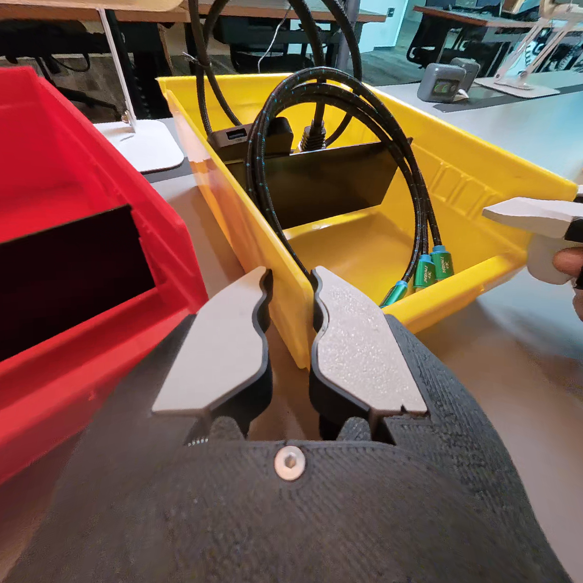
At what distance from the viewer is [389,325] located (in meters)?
0.090

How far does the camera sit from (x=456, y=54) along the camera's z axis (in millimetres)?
2673

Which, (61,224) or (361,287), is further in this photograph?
(361,287)

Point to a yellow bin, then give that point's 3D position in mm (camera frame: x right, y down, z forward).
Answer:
[465, 180], at (151, -96, 219)

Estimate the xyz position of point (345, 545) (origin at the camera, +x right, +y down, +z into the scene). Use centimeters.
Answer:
(0.9, 4.0, 4.1)

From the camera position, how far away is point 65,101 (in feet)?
0.617

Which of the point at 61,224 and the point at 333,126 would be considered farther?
the point at 333,126

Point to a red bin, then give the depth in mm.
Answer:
[69,246], 147 mm

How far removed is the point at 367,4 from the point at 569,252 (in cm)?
608.8

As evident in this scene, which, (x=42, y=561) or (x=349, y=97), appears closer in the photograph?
(x=42, y=561)

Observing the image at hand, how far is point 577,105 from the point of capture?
0.672 m

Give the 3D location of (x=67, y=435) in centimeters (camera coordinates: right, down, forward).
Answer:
(-10.8, 6.9, 12.5)

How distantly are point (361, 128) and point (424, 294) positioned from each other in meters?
0.233

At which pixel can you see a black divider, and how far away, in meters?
(316, 184), 0.226 meters

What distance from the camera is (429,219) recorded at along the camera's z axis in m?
0.218

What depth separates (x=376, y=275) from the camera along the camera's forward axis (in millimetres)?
242

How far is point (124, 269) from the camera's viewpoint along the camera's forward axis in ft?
0.592

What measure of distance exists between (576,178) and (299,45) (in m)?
2.327

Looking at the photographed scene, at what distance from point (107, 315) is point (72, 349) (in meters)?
0.030

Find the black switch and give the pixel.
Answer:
(247, 137)

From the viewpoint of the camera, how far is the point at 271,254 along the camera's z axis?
129 mm
